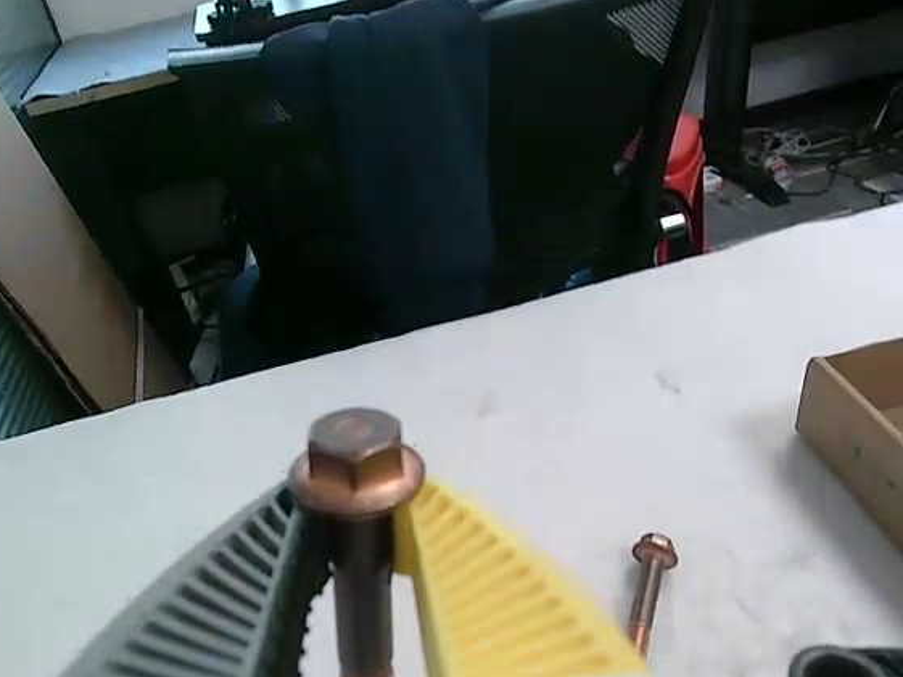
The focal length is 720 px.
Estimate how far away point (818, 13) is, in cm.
224.3
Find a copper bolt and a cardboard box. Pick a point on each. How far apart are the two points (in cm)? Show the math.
Copper bolt: at (654, 552), depth ≈ 35.4 cm
Cardboard box: at (850, 404), depth ≈ 36.6 cm
Difference across the image ≈ 12.5 cm
Depth difference = 36.6 − 35.4 = 1.2 cm
Straight-line distance = √(difference across the image² + depth difference²) = √(12.5² + 1.2²) = 12.6 cm
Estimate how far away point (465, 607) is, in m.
0.091
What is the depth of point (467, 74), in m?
0.575
